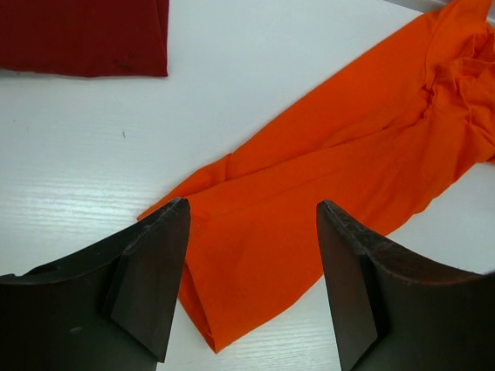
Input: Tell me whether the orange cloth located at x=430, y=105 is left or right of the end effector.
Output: right
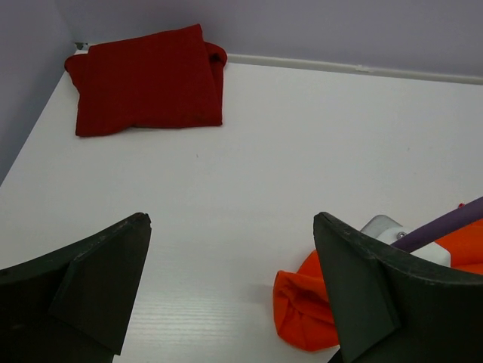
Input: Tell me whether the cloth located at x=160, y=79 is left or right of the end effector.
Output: left
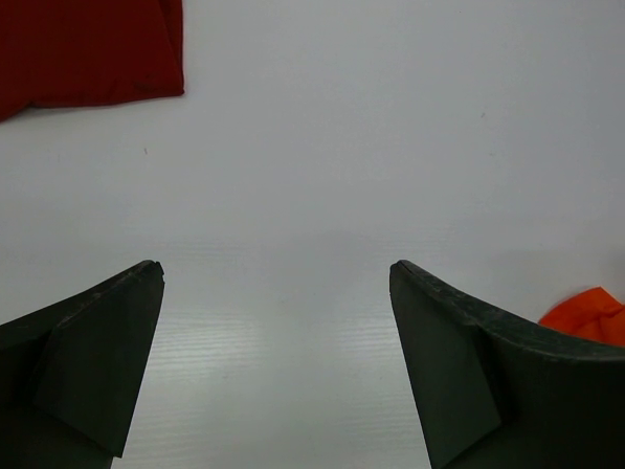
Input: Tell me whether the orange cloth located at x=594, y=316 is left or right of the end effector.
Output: right
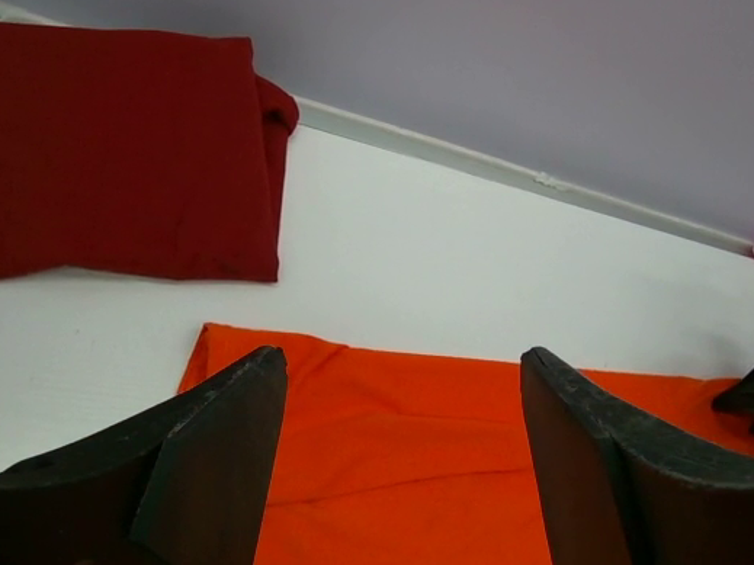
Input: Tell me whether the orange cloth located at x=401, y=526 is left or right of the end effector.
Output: left
